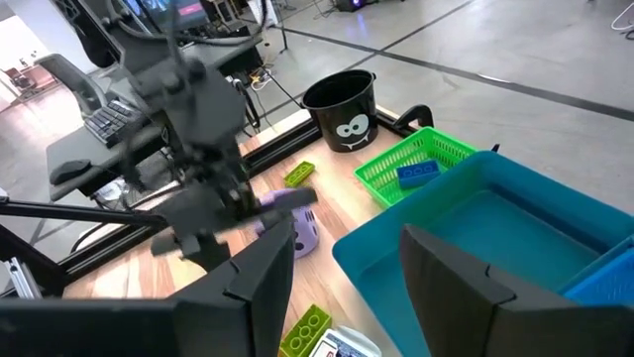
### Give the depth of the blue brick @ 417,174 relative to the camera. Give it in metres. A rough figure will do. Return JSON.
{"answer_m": 0.50}

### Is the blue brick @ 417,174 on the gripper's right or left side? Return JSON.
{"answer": "right"}

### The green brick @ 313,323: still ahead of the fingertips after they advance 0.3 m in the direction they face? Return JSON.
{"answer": false}

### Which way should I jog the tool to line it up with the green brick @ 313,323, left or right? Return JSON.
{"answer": "left"}

